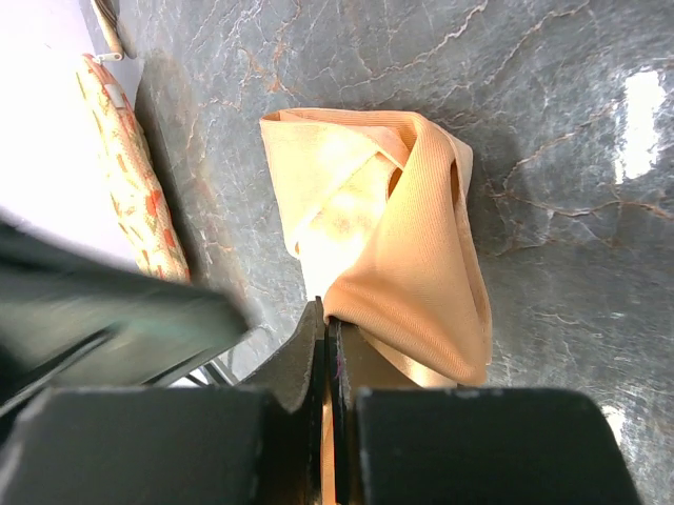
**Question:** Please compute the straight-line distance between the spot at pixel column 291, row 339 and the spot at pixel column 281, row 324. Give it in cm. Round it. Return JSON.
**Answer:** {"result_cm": 20}

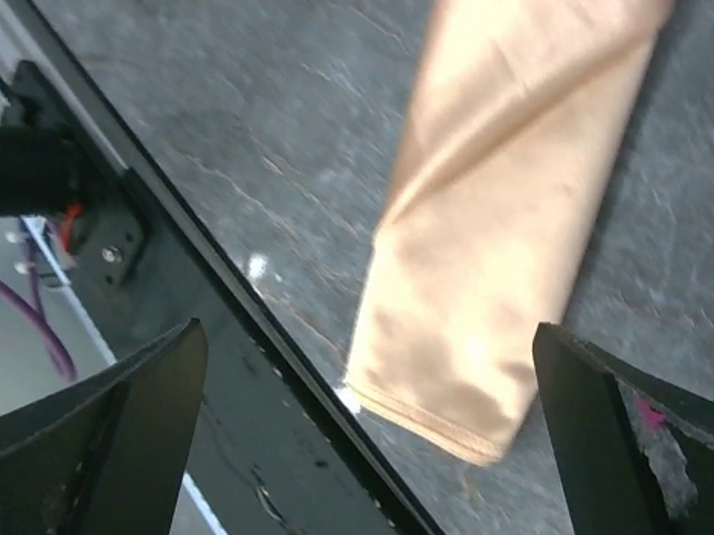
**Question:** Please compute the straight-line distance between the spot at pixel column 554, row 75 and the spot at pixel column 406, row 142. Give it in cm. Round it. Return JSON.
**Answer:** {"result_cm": 7}

